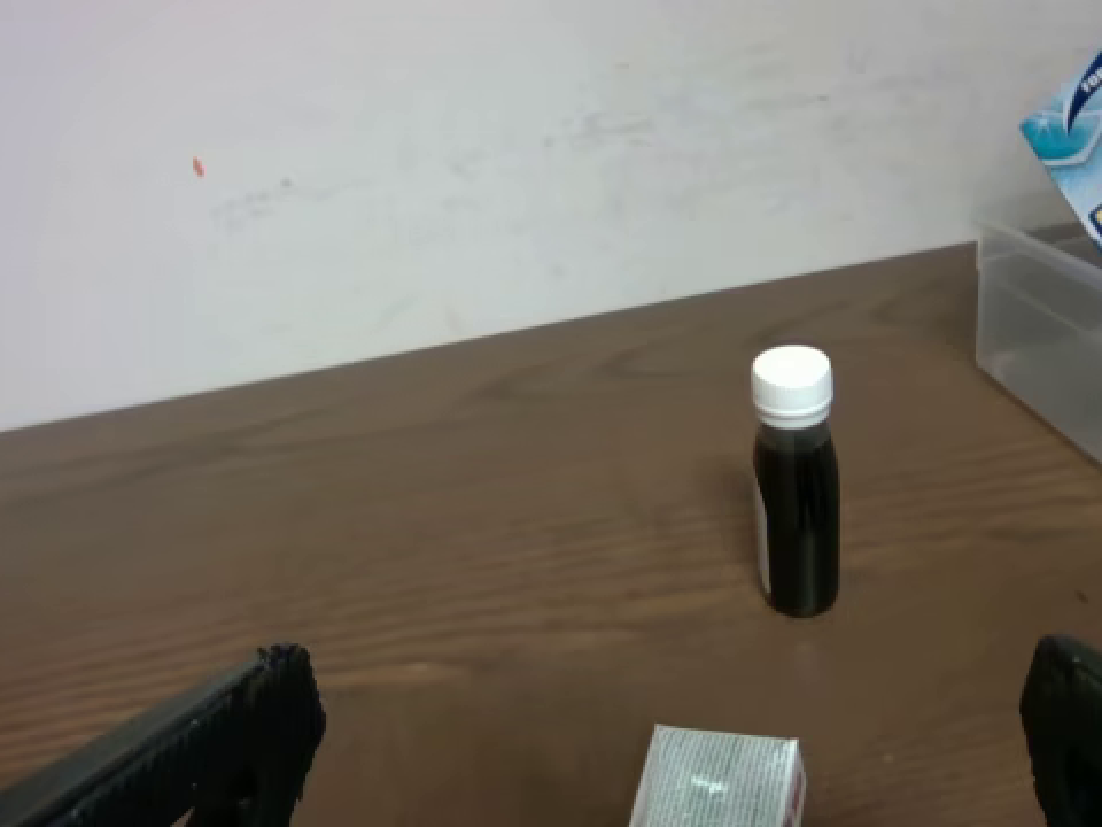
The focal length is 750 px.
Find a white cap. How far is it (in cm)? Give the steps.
Location: (793, 368)
Edge pixels: (792, 345), (792, 428)
Size in the image = 428 − 345 = 83 px
True size ≈ 3.2 cm
Distance from the camera = focal length × true size / size in the image = 750 × 3.2 / 83 = 28.9 cm
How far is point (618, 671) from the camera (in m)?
0.310
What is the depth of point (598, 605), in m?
0.343
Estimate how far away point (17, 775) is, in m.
0.305
